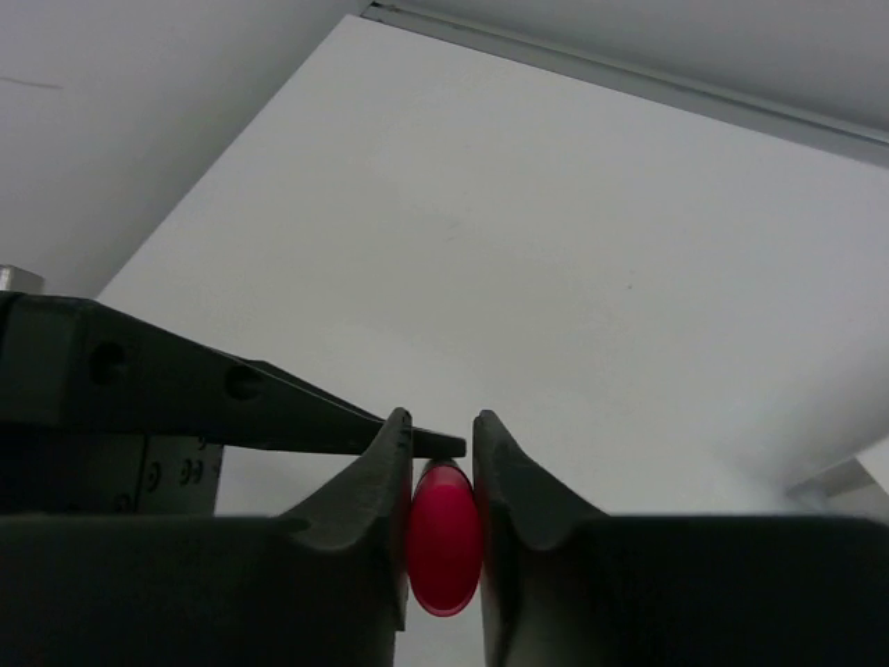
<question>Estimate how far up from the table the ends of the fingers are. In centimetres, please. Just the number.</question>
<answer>30.2</answer>
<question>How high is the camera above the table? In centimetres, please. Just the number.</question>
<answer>44.1</answer>
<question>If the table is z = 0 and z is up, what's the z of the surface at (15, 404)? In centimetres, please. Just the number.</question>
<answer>37.7</answer>
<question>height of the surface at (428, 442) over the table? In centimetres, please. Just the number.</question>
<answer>28.8</answer>
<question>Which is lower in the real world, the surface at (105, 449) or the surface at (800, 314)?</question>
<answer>surface at (800, 314)</answer>
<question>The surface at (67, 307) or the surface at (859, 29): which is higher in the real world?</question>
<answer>surface at (67, 307)</answer>
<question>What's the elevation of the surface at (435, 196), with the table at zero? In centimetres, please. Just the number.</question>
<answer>0.0</answer>
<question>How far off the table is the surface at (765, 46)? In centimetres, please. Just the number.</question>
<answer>2.7</answer>
